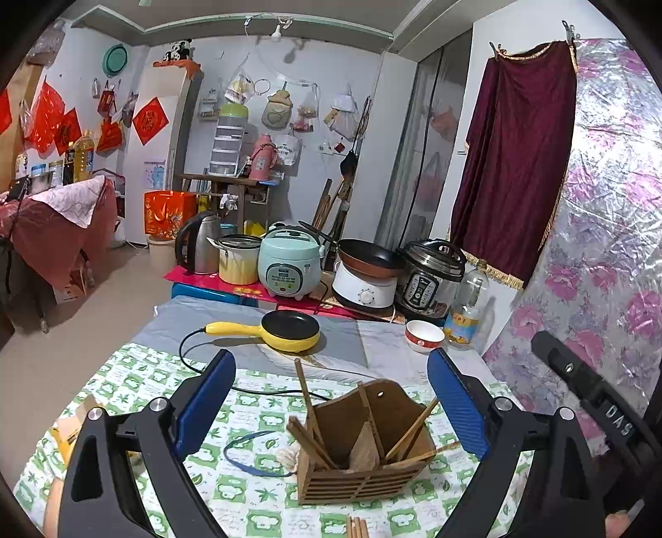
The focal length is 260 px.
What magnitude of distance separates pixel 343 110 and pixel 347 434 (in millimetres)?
2369

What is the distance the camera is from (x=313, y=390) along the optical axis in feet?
1.58

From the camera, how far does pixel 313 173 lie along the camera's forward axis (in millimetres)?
2172

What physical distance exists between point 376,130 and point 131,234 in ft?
8.16

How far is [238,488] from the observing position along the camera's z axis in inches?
9.56

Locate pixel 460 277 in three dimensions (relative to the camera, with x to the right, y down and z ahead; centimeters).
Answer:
(46.1, -1.7, 83.4)

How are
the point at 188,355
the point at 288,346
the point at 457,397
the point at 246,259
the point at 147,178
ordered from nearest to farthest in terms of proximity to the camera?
the point at 457,397, the point at 188,355, the point at 288,346, the point at 246,259, the point at 147,178

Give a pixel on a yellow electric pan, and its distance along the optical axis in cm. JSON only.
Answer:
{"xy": [291, 328], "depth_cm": 62.7}

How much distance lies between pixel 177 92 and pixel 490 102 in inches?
87.65

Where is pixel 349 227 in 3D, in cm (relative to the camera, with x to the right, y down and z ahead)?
(15.4, -48.8, 225.4)

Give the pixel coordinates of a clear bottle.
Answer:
[469,306]

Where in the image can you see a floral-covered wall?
[612,248]

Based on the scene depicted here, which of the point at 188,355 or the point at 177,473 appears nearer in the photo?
the point at 177,473

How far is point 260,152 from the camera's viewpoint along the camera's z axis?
170.7cm

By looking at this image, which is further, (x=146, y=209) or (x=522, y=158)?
(x=146, y=209)

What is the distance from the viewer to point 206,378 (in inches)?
3.35

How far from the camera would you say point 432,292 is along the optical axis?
84.0 cm

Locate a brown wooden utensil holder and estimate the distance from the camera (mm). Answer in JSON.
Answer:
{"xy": [364, 475], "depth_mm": 219}

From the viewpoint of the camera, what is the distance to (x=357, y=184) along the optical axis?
2079mm

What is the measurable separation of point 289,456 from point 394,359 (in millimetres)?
417

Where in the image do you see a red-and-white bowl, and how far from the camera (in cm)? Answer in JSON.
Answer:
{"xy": [423, 335], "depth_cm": 69.0}

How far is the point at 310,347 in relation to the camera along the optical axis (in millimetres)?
616

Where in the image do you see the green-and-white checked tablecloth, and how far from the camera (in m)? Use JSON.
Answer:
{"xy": [137, 385], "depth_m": 0.348}
